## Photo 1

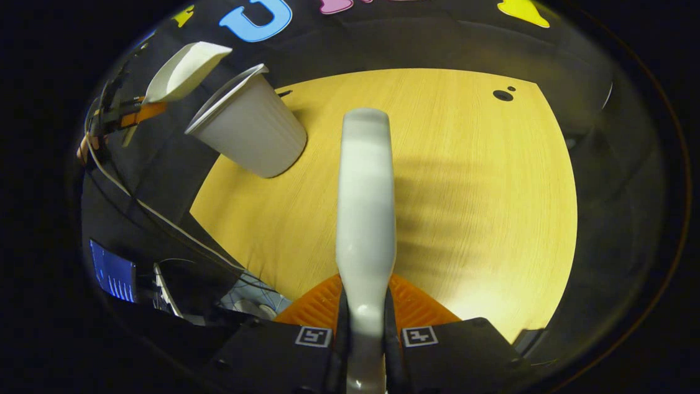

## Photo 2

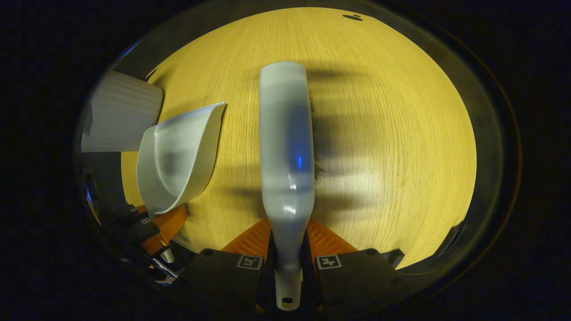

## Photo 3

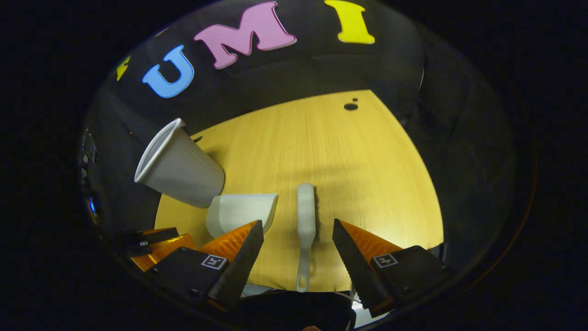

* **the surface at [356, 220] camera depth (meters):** 0.253
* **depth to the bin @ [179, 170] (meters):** 0.268
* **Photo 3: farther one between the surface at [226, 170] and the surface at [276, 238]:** surface at [226, 170]
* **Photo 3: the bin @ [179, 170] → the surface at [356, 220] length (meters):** 0.405
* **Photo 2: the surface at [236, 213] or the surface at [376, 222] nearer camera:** surface at [376, 222]
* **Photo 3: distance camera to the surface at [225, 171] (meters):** 0.440
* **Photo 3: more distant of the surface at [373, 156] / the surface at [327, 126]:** surface at [327, 126]
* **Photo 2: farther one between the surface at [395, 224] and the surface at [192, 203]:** surface at [192, 203]
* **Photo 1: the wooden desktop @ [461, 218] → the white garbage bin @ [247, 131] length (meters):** 0.393
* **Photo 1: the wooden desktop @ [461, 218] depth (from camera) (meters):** 0.248
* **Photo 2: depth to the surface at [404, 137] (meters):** 0.117
